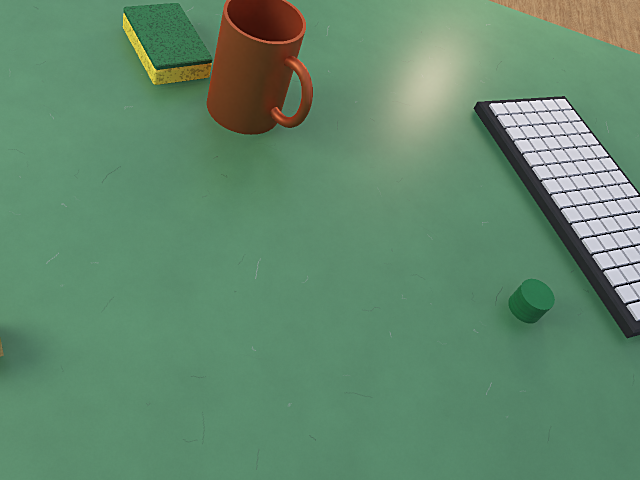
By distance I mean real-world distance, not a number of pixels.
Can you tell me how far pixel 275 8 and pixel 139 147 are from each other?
0.176 metres

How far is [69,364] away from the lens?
467 mm

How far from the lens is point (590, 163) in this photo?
738mm

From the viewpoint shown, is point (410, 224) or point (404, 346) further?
point (410, 224)

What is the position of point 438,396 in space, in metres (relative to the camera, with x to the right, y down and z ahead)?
(0.093, 0.122, 0.530)

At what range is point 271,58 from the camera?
58.0 cm

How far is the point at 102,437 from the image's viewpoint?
1.454 ft

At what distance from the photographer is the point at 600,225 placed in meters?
0.679

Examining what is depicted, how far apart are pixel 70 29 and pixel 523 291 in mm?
500

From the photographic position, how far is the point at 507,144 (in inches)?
28.57

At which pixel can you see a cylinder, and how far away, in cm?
[531,301], 58.4 cm

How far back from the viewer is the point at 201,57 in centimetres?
65.9

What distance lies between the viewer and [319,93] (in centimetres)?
71.3

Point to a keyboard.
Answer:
[576,194]

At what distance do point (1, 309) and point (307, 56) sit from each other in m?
0.424

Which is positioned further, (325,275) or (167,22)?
(167,22)

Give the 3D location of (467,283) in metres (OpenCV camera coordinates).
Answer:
(0.132, 0.039, 0.608)

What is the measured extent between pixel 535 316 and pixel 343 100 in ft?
0.976

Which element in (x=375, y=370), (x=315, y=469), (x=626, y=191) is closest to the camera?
(x=315, y=469)
